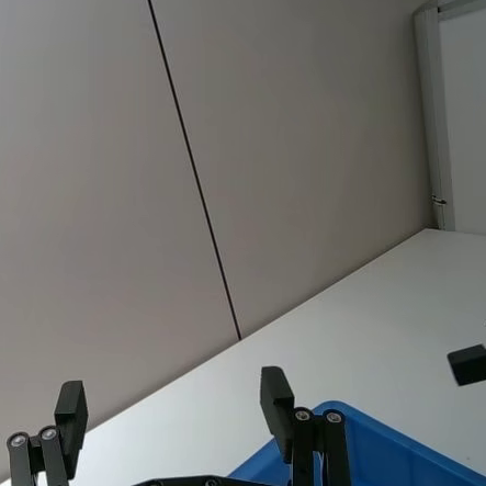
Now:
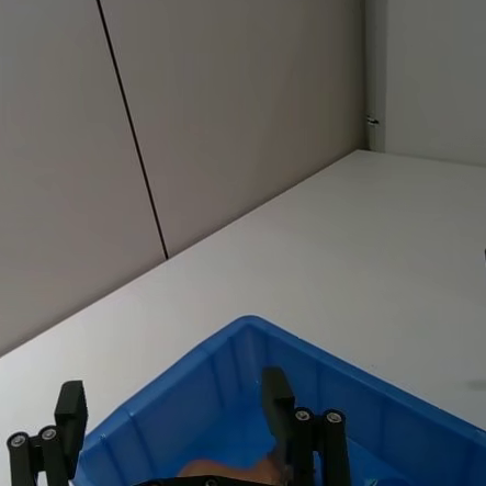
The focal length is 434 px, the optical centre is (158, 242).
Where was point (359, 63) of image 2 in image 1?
[421, 146]
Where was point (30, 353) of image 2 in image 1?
[116, 428]
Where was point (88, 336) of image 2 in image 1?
[171, 412]
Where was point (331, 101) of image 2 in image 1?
[397, 183]
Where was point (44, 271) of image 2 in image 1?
[129, 348]
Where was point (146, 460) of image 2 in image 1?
out of view
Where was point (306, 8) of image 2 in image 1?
[366, 102]
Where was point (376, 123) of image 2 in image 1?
[444, 203]
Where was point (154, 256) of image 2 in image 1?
[229, 334]
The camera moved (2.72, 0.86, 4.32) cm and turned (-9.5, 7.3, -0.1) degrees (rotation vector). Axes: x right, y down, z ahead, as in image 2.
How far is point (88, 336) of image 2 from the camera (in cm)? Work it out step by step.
Same point in image 1: (171, 412)
Lens distortion: small
Corrected for the turn = (171, 412) rotated by (9.5, -7.3, 0.1) degrees = (116, 334)
Disparity in x = 116 − 88 = 28 px
Pixels from centre = 116 − 158 = -42 px
Depth = (focal length × move right − pixels from centre × move ahead) / disparity = (434 × 2.72 − (-42) × 4.32) / 28 = (1180.48 − (-181.44)) / 28 = 1361.92 / 28 = 48.6 cm
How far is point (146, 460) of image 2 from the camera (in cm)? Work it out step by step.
Same point in image 1: out of view, so can't triangulate
Depth by eye ≈ 30.0 cm
